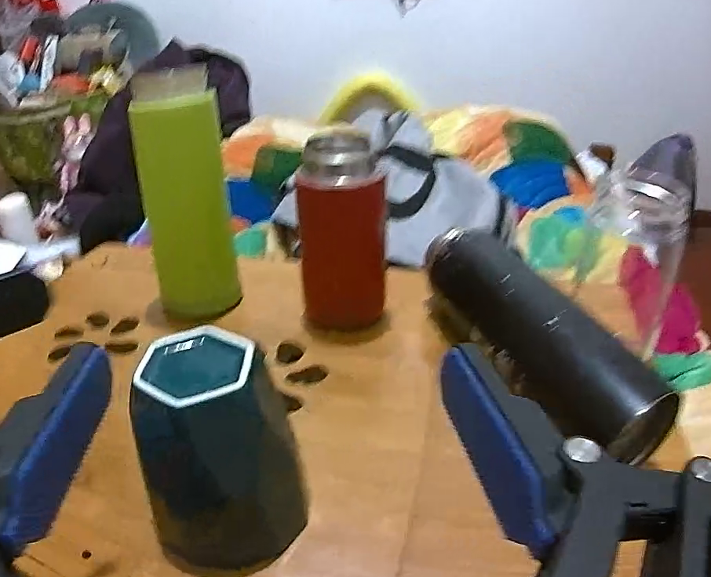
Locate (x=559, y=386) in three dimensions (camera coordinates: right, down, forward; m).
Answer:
(0.102, 0.050, 0.222)

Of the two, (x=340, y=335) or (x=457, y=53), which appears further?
(x=457, y=53)

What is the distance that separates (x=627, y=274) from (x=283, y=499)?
0.709ft

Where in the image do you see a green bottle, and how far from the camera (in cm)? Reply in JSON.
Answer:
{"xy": [185, 207], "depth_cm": 31.7}

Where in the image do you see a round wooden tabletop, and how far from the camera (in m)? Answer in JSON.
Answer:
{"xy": [362, 560], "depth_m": 0.191}

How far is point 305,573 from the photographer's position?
0.184 metres

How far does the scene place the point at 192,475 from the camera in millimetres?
158

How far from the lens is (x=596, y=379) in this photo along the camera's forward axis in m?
0.206

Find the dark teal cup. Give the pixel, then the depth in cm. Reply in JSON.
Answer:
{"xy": [216, 450], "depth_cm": 15.8}

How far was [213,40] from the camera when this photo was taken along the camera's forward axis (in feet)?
5.668

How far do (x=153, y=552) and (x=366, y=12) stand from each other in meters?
1.822

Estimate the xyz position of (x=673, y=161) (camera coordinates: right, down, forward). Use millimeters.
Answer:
(1188, -403, 1454)

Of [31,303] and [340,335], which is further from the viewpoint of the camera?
[340,335]

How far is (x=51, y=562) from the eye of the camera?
0.168m

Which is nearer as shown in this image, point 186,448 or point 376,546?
point 186,448

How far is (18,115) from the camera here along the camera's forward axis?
4.965 feet

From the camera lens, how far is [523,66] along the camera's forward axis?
1609 mm

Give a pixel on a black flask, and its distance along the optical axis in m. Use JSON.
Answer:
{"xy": [550, 332], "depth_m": 0.240}

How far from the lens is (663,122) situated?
1.598 m

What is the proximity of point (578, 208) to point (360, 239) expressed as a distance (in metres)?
0.563

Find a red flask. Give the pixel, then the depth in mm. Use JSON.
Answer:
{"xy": [342, 246], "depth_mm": 314}

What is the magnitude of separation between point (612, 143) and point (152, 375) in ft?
6.502
